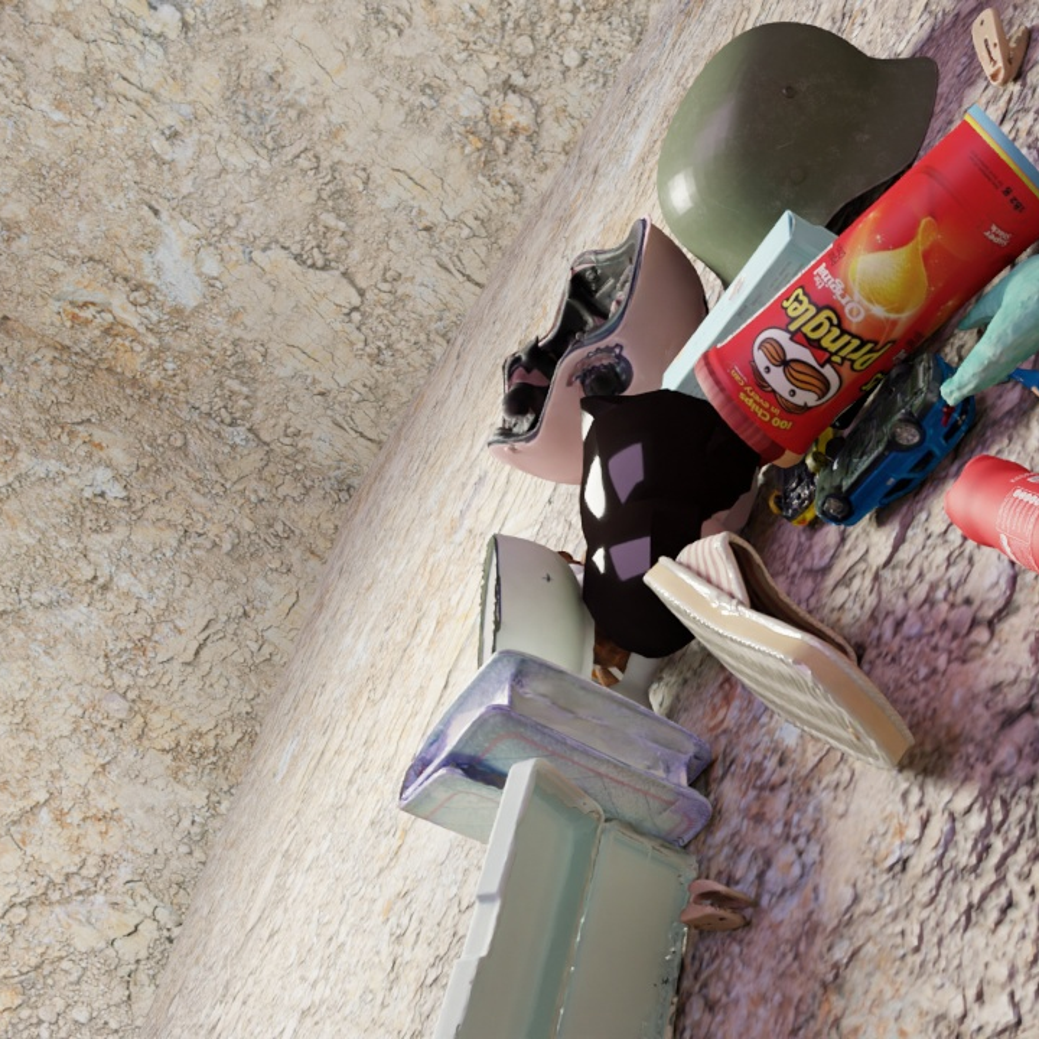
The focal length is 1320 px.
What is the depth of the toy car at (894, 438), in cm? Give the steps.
Endpoints: (955, 370), (817, 516)
Real span ≈ 11.3 cm
Apparent span = √((955 − 817)² + (516 − 370)²) = 201 px
Depth = focal length × real span ÷ apparent span = 1320 × 11.3 ÷ 201 = 74.2 cm
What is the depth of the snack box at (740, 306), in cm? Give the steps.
Endpoints: (811, 223), (677, 391)
Real span ≈ 16.0 cm
Apparent span = √((811 − 677)² + (391 − 223)²) = 215 px
Depth = focal length × real span ÷ apparent span = 1320 × 16.0 ÷ 215 = 98.2 cm
